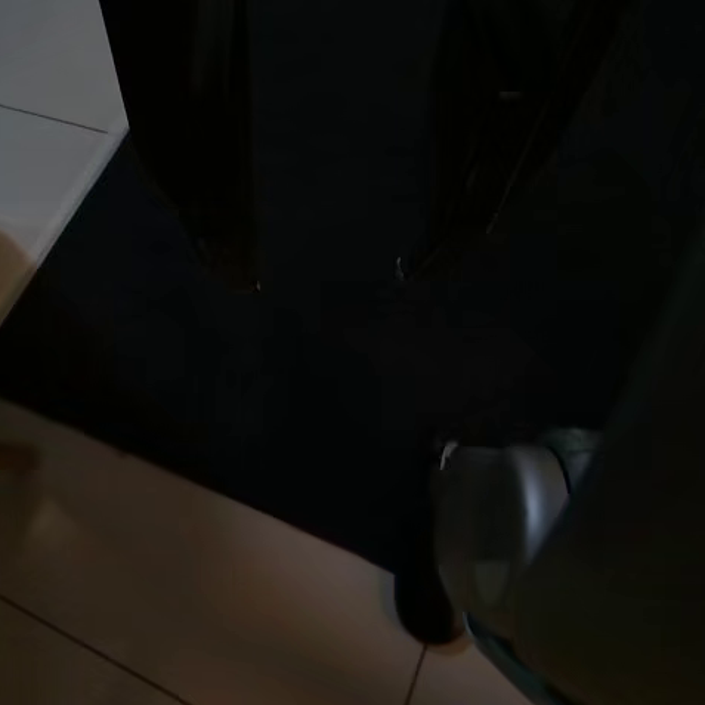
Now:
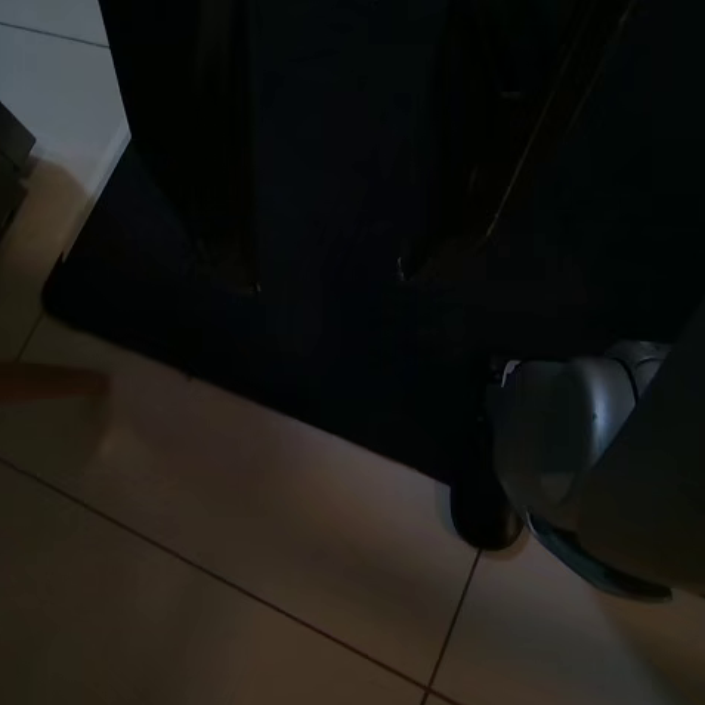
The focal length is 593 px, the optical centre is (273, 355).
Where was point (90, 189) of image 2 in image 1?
[33, 257]
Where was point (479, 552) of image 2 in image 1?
[425, 646]
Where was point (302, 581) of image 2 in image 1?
[236, 681]
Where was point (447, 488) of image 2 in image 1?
[391, 576]
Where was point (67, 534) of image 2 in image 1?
out of view
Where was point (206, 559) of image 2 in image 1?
[132, 656]
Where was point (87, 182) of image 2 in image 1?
[30, 250]
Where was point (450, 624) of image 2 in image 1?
out of view
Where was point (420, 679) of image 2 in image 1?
out of view
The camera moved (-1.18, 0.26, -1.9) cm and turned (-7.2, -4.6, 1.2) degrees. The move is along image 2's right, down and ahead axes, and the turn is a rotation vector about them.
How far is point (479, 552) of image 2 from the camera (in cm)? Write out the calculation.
Match in image 1: (425, 646)
Lens distortion: small
With the camera's turn undone = (425, 646) rotated by (7.2, 4.6, -1.2) degrees = (473, 561)
Disparity in y = 561 - 552 = 9 px, too small to triangulate
Depth ≈ 54.5 cm
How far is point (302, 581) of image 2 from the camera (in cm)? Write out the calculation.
Match in image 1: (236, 681)
Lens distortion: small
With the camera's turn undone = (236, 681) rotated by (7.2, 4.6, -1.2) degrees = (290, 590)
Disparity in x = 290 - 302 = -12 px
Pixels from centre = 290 - 273 = 17 px
Depth = (focal length × move right - pixels from centre × move ahead) / disparity = (593 × (-1.18) - 17 × (-1.9)) / (-12) = (-699.74 - (-32.3)) / (-12) = -667.44 / (-12) = 55.6 cm
